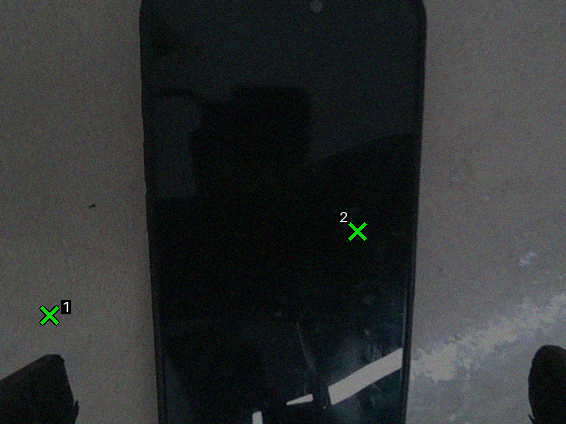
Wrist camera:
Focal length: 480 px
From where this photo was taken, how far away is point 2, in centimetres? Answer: 13.7 cm
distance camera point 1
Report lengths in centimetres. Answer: 14.2 cm
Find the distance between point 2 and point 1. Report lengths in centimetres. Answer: 9.3 cm
